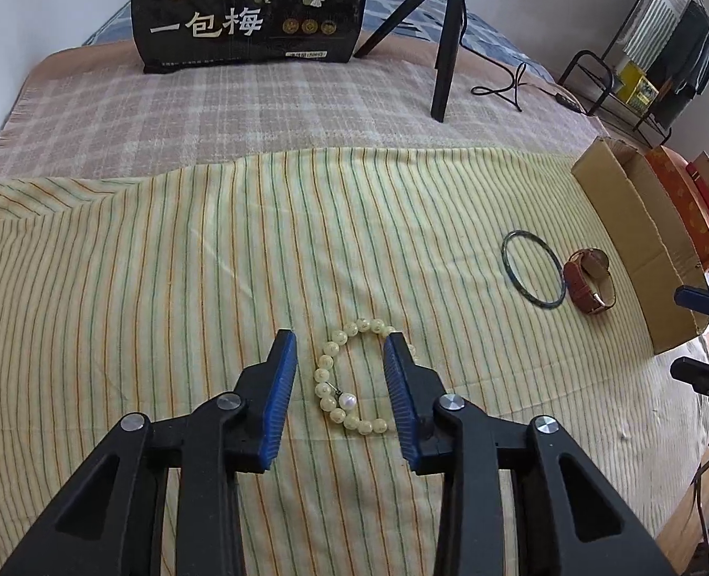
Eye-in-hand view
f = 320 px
<question>Tell me how far into the scene the spot at pixel (x=523, y=95) sits, measured from the camera.</question>
<answer>The depth of the spot at pixel (x=523, y=95) is 38.4 cm.</answer>
<question>Can you tell me which is farther away, the spot at pixel (x=350, y=395) or the spot at pixel (x=595, y=410)?</question>
<answer>Of the spot at pixel (x=350, y=395) and the spot at pixel (x=595, y=410), the more distant from the viewpoint is the spot at pixel (x=595, y=410).</answer>
<question>Along the viewing direction, how far away is the spot at pixel (x=394, y=185)?</question>
<answer>Relative to the camera, the spot at pixel (x=394, y=185) sits at a depth of 22.2 cm.</answer>
